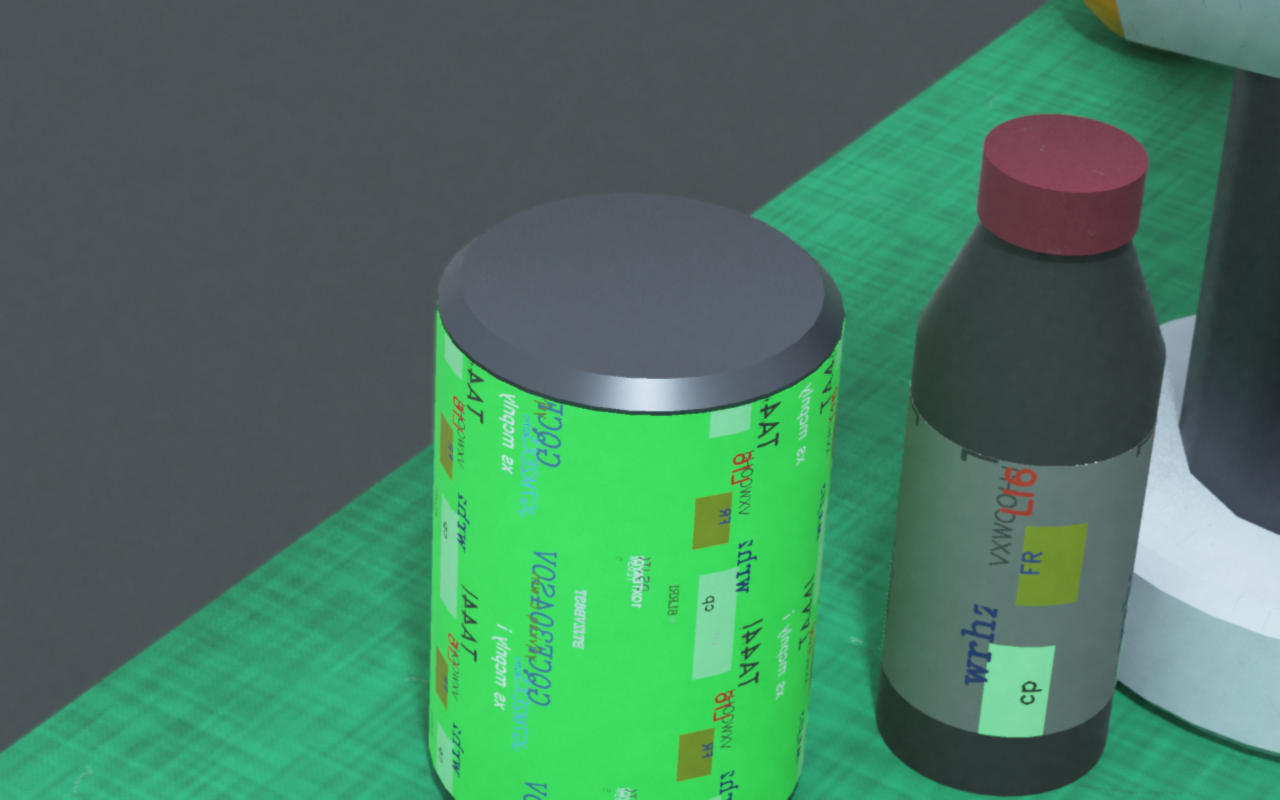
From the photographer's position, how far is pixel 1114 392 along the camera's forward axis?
0.619 m

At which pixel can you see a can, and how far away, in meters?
[629,503], 0.592 meters

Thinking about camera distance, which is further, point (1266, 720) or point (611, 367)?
point (1266, 720)

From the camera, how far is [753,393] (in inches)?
23.11

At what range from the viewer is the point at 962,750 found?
661mm

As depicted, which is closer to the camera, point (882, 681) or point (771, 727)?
point (771, 727)

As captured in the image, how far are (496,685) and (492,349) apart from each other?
70 mm

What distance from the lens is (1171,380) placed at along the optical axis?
2.407 ft

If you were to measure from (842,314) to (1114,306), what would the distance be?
0.050 meters

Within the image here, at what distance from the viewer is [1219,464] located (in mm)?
692

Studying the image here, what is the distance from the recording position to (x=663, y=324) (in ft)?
1.963

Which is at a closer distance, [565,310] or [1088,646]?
[565,310]

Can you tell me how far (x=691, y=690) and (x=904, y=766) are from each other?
7.3cm

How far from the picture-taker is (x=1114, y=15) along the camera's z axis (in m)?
0.930

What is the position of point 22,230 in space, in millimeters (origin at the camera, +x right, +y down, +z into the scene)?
(-450, -123, 2460)

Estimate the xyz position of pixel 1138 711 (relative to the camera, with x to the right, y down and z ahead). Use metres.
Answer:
(0.102, 0.064, 0.691)

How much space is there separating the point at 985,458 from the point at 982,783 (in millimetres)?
75

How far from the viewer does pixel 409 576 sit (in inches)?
28.29
